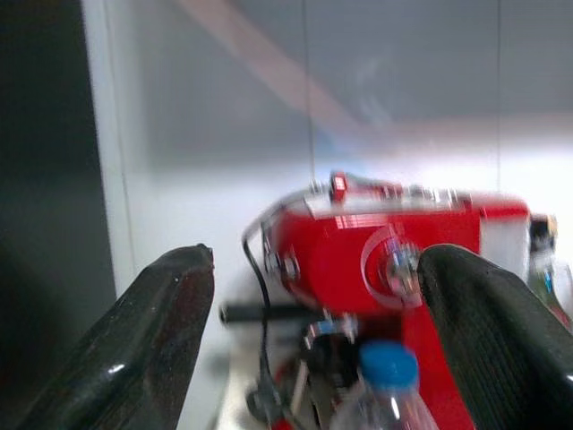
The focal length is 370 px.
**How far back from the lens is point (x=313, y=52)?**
51.2 centimeters from the camera.

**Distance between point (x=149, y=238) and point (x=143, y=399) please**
Straight line: 51.3 centimeters.

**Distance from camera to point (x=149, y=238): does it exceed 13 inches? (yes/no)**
Yes.

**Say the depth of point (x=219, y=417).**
It's 47.3 centimeters away.

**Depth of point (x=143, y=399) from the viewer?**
I'd say 6.0 centimeters.

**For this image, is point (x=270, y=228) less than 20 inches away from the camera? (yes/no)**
Yes.

